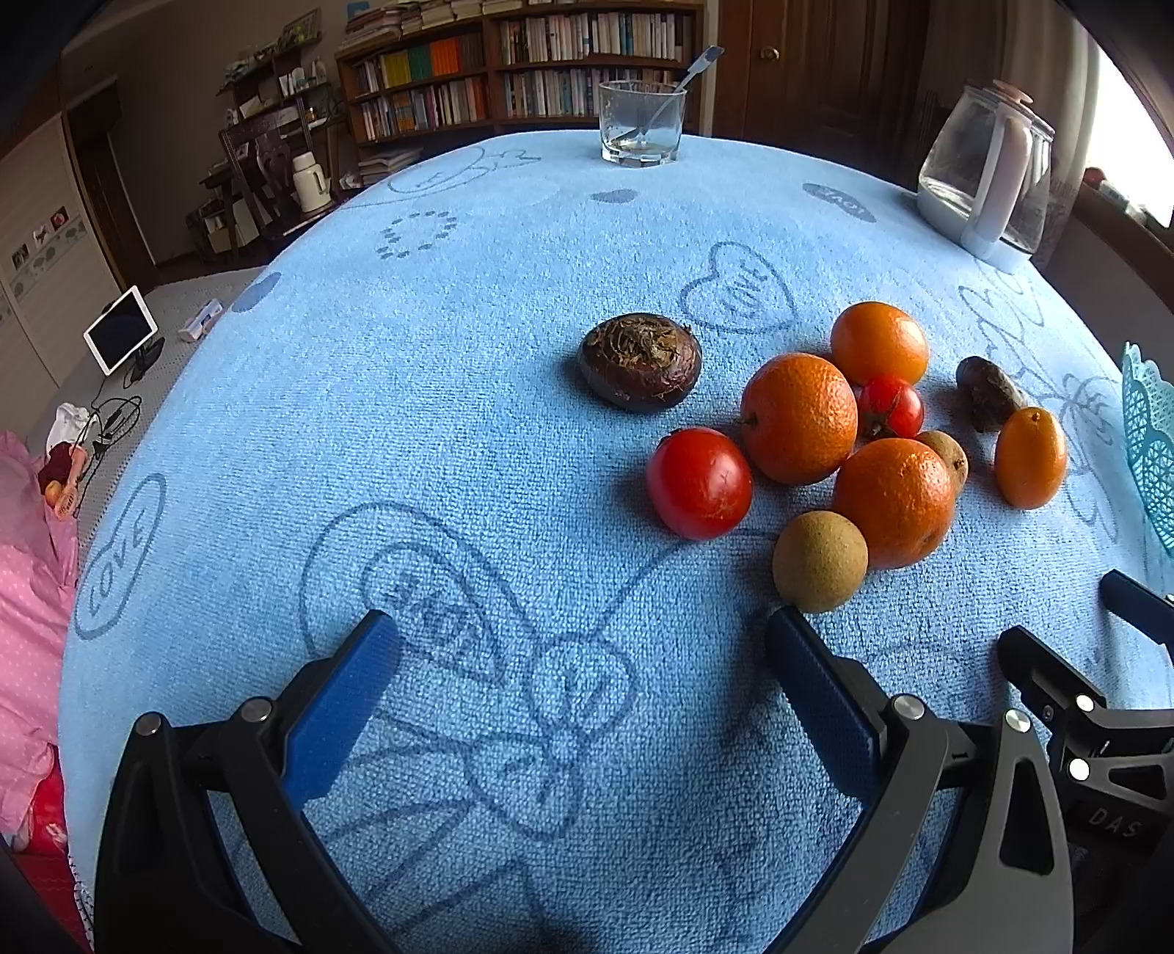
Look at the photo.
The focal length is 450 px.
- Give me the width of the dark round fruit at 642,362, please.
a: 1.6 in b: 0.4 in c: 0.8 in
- a
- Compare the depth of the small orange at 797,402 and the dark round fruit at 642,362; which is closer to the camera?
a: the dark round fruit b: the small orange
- b
